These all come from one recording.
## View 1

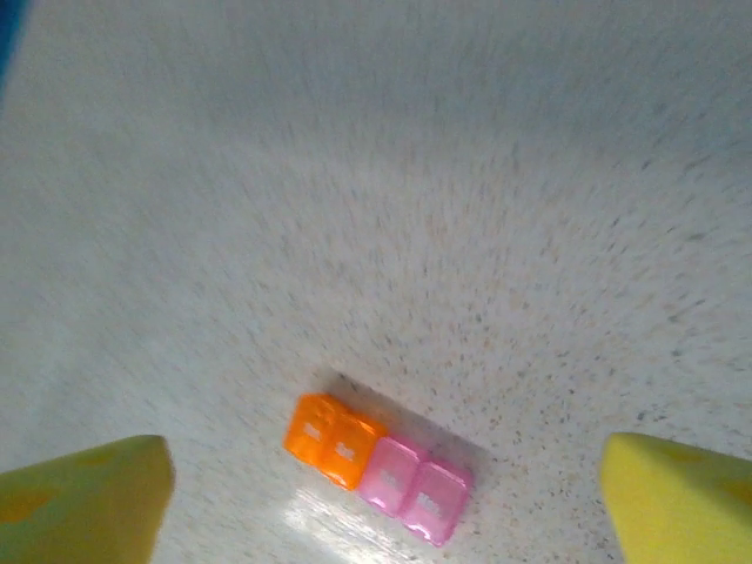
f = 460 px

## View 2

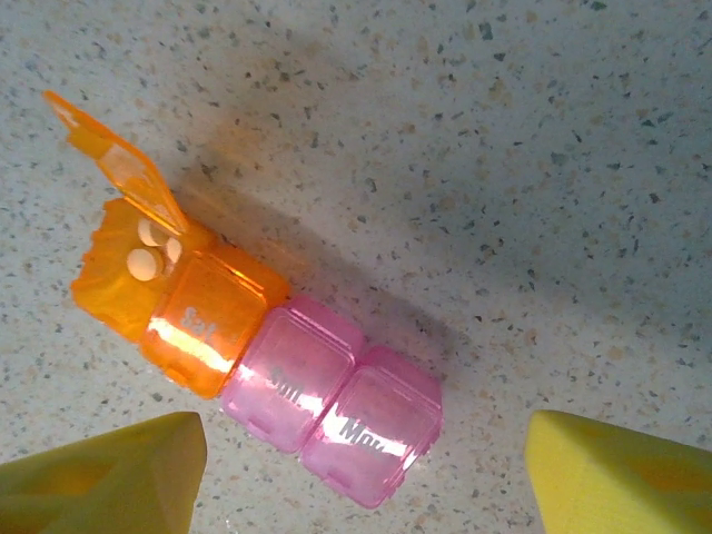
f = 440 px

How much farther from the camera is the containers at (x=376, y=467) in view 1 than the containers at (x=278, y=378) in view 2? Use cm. 14.2 cm
